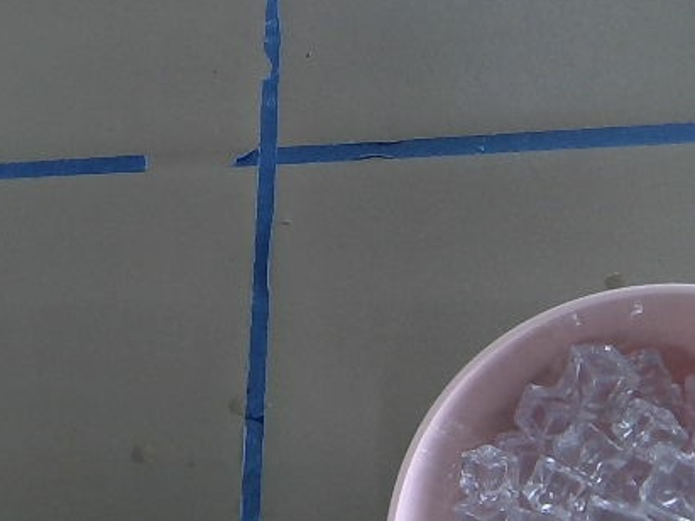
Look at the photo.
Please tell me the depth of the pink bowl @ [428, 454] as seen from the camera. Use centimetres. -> ~29.9 centimetres.
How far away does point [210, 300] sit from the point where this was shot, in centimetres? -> ~41.7 centimetres.
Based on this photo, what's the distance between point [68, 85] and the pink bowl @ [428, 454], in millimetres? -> ~311 millimetres.
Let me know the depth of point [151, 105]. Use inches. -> ~17.5 inches.
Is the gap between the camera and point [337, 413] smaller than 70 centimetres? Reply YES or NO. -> YES.
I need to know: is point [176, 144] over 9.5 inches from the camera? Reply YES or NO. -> YES.
